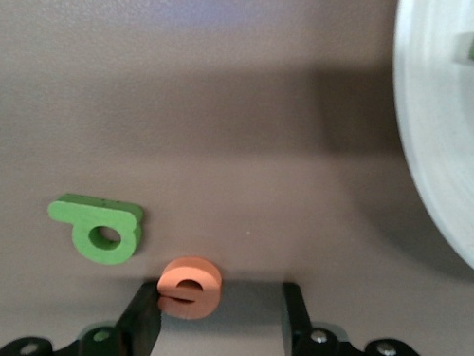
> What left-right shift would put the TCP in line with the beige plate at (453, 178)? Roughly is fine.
Right by 8 centimetres
